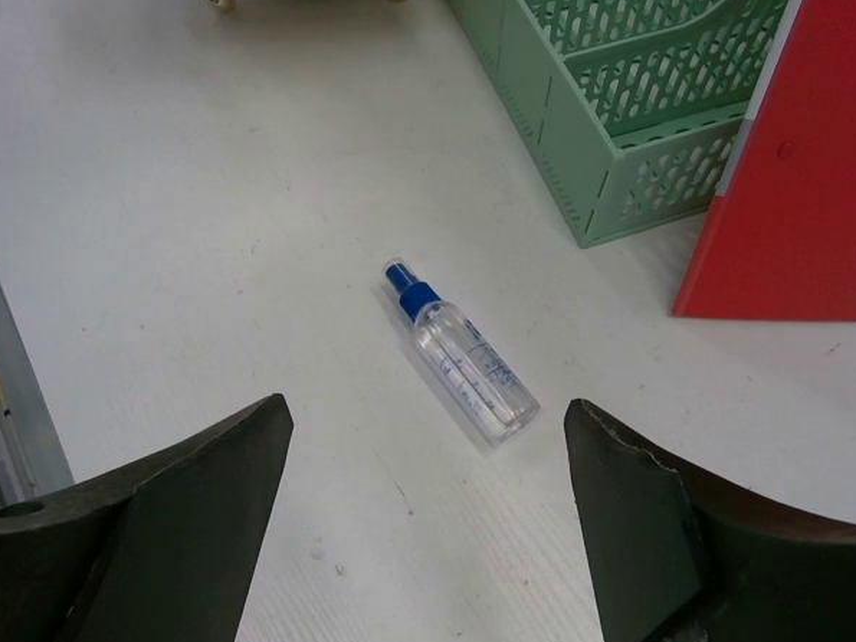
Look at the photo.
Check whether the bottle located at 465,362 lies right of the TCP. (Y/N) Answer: Y.
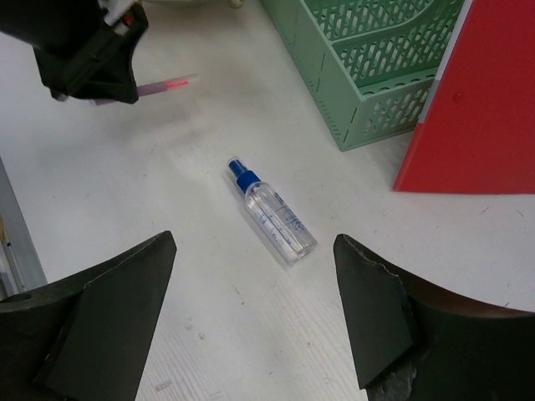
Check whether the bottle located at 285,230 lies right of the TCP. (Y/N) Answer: Y.
